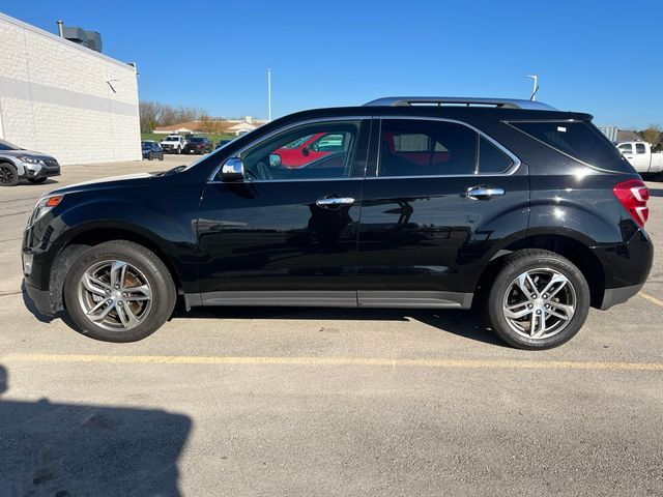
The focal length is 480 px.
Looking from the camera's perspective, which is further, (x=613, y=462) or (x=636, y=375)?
(x=636, y=375)

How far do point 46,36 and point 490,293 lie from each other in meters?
28.7

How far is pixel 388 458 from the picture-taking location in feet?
8.33

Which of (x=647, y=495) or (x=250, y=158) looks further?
(x=250, y=158)

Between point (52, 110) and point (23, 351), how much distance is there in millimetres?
26495

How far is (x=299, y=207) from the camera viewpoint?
3.60m

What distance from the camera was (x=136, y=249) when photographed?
147 inches

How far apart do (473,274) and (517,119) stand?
127 cm

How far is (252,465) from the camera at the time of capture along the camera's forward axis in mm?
2475

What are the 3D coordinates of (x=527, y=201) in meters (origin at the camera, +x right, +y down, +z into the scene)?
(1.48, -0.35, 3.58)

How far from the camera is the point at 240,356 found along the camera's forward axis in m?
3.67

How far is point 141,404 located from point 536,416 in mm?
2456

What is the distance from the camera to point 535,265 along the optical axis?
12.0 ft

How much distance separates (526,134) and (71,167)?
28.5 metres

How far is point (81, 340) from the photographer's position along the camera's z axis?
392 centimetres

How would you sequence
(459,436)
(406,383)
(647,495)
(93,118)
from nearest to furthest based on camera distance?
(647,495) < (459,436) < (406,383) < (93,118)

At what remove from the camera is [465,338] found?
13.4 feet

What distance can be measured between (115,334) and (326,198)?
6.68 ft

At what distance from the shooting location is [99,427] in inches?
109

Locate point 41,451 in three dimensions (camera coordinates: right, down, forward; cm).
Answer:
(-154, 109, 254)

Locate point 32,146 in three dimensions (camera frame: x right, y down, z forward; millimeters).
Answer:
(-15113, -5160, 24094)

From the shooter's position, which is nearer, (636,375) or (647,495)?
(647,495)

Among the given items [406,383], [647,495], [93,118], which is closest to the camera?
[647,495]
